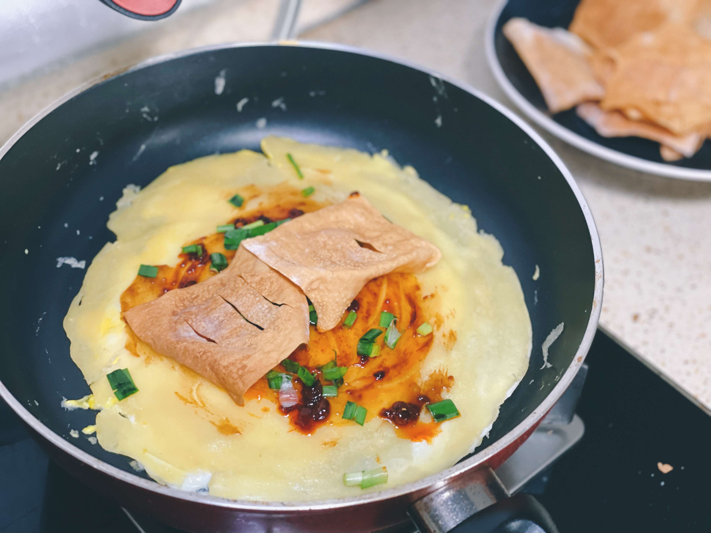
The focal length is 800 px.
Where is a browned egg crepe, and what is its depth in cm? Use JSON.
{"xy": [279, 336], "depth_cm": 33.1}
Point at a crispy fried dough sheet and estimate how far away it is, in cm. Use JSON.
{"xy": [341, 254], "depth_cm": 36.1}
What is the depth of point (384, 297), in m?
0.365
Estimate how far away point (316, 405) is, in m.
0.329
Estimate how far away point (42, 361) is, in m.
0.335
